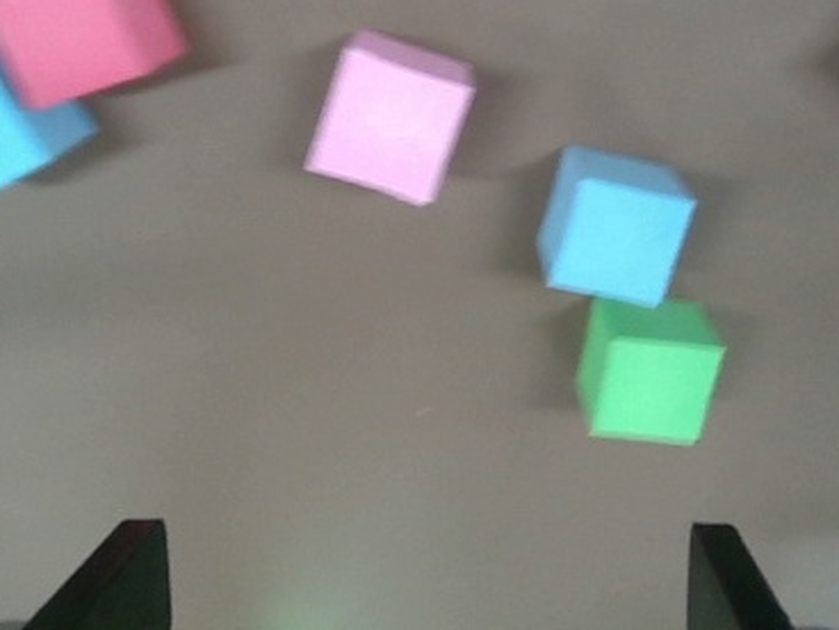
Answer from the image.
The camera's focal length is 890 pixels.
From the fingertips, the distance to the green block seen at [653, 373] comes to 33 centimeters.
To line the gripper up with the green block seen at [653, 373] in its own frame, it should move 10 centimeters right and 4 centimeters down.
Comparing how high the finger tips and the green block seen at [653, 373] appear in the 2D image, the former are lower.
